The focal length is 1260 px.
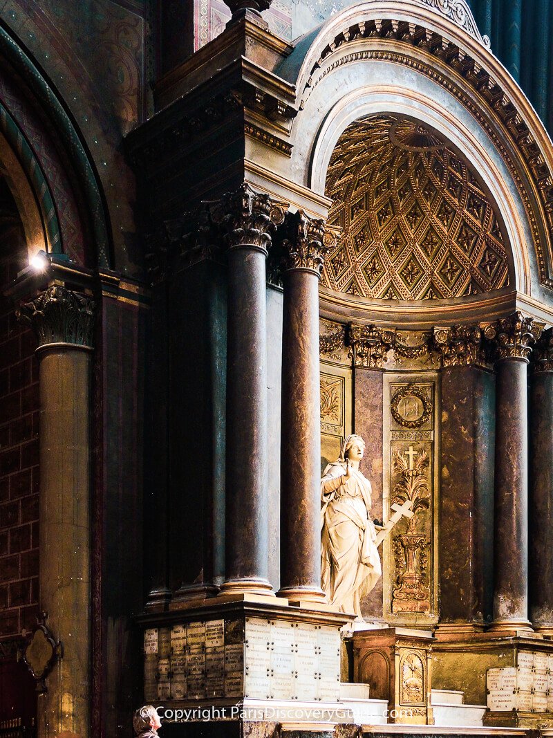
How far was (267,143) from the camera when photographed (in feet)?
42.3

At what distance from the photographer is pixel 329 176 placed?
16.2 meters

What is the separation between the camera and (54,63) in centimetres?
1294

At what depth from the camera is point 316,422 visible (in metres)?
12.7

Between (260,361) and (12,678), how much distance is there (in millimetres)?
4287

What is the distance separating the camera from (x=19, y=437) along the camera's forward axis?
14.0 metres

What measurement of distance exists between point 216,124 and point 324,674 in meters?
5.60

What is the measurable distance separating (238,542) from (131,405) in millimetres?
2111

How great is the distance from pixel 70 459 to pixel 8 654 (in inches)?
90.0

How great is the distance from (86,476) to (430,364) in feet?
19.9

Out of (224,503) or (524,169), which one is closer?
(224,503)

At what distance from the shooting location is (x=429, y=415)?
55.6ft

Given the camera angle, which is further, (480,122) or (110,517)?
(480,122)

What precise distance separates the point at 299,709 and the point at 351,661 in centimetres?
249

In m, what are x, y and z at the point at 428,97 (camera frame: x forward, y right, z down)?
(15.22, 1.83, -3.26)

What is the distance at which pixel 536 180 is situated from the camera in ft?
53.8

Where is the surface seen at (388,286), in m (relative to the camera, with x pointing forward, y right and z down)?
(17.22, 1.52, -1.12)

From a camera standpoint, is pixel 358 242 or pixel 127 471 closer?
pixel 127 471

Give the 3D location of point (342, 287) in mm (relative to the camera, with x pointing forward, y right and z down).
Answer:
(16922, 884, -1092)

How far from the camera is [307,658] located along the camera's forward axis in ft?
39.3

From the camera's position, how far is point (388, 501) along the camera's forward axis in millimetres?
16797
